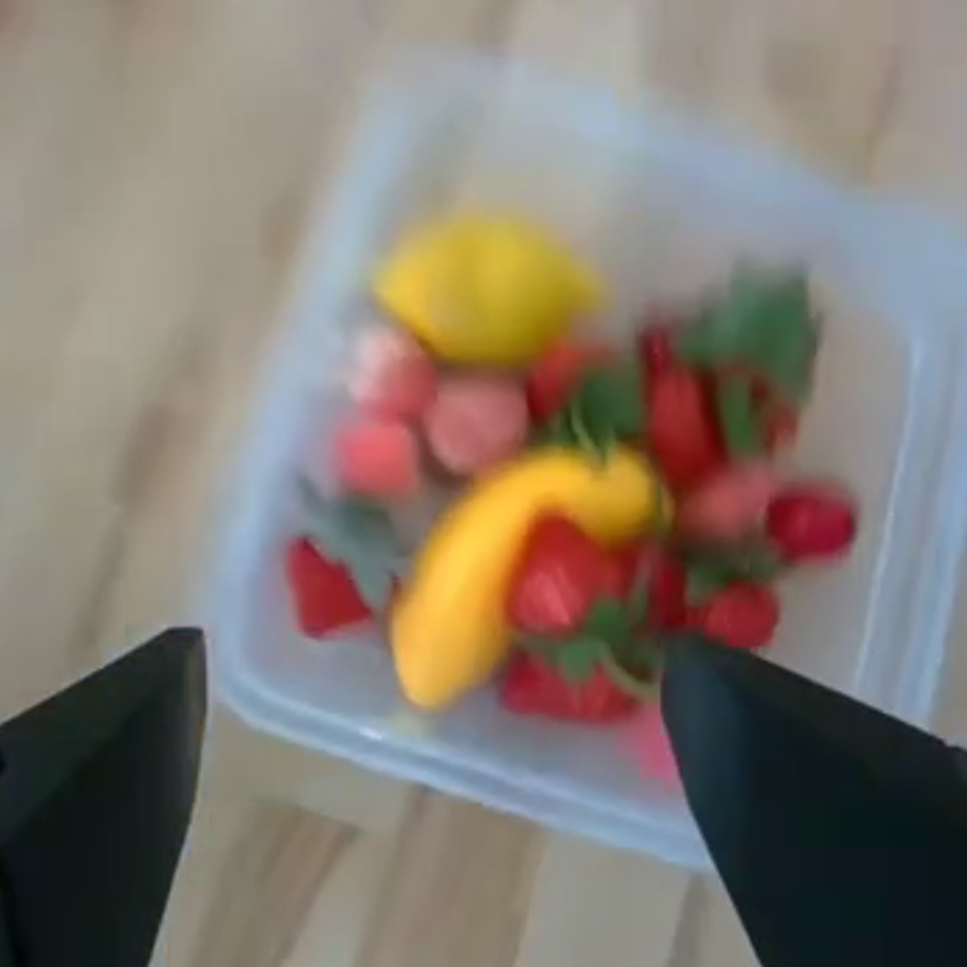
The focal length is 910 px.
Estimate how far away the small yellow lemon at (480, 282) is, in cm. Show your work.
Real size: about 4.9 cm
Edge pixels: (418, 225), (549, 346)
Size in pixels = sqrt((549 - 418)^2 + (346 - 225)^2) = 178 px
Distance from the camera = focal length * real size / size in pixels = 910 * 4.9 / 178 = 25.1 cm
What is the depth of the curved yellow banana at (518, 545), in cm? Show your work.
Real size: about 8.1 cm
Edge pixels: (394, 659), (619, 454)
Size in pixels = sqrt((619 - 394)^2 + (659 - 454)^2) = 304 px
Distance from the camera = focal length * real size / size in pixels = 910 * 8.1 / 304 = 24.2 cm
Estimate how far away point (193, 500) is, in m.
0.262
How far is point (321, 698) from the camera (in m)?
0.257
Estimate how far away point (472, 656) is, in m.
0.236
